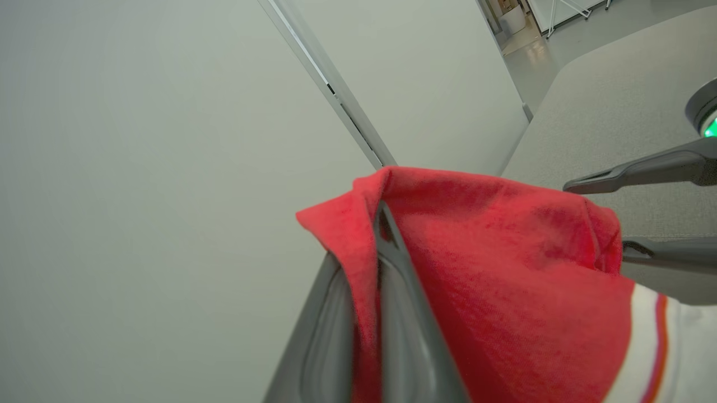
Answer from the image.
Input: From where this photo was taken, how far away is pixel column 241, row 282? Say it as you would aloud.
Output: fifty-five centimetres
Input: What's the z-distance of pixel column 215, row 112 from the camera? Say it as you would aloud.
Output: fifty-five centimetres
Input: Pixel column 193, row 181 and pixel column 497, row 125: distance? Say it as you would aloud.
Output: one hundred sixteen centimetres
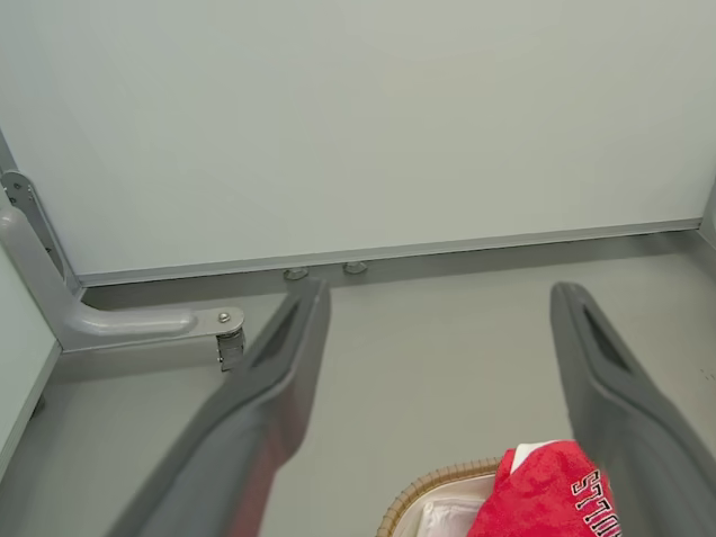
Input: From where this photo was taken, how far away is pixel column 694, row 358? Say it as you would aloud.
Output: sixty-eight centimetres
Input: What's the z-distance of pixel column 691, row 39 from the camera? Say it as you would aloud.
Output: sixty-five centimetres
Input: Pixel column 491, row 227 and pixel column 691, row 39: distance? Say it as you would aloud.
Output: thirty-six centimetres
